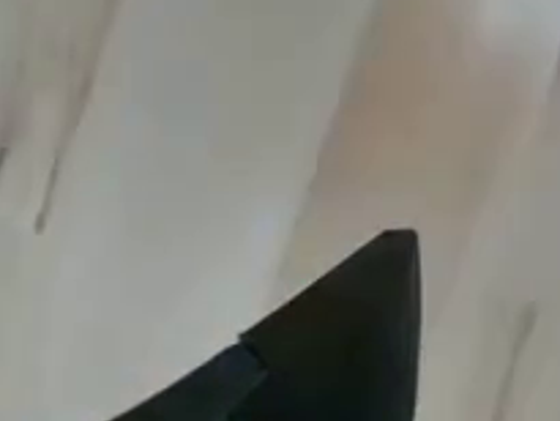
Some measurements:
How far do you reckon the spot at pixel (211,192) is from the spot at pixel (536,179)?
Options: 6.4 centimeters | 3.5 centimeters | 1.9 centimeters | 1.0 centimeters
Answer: 6.4 centimeters
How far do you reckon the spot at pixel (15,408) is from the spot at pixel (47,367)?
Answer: 1.0 centimeters
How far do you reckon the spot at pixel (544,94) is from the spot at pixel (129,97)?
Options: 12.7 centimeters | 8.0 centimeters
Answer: 8.0 centimeters
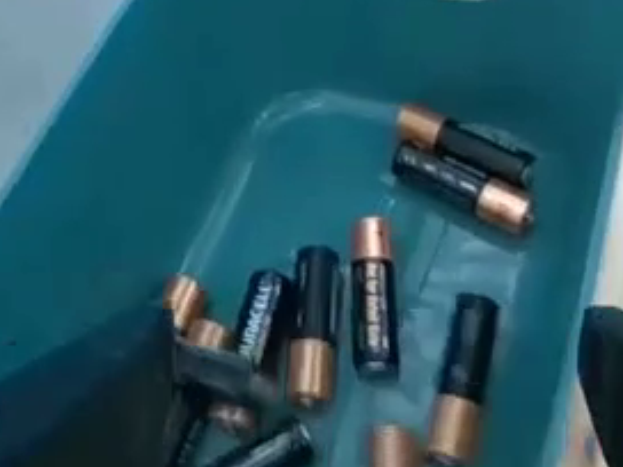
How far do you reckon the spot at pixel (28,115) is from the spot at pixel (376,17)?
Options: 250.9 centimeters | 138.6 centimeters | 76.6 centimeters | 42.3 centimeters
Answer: 138.6 centimeters
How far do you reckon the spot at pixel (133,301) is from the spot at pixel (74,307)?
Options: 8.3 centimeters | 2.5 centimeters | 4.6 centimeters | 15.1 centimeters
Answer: 2.5 centimeters
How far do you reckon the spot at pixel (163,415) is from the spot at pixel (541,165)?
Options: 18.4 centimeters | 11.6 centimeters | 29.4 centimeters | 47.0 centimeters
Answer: 18.4 centimeters
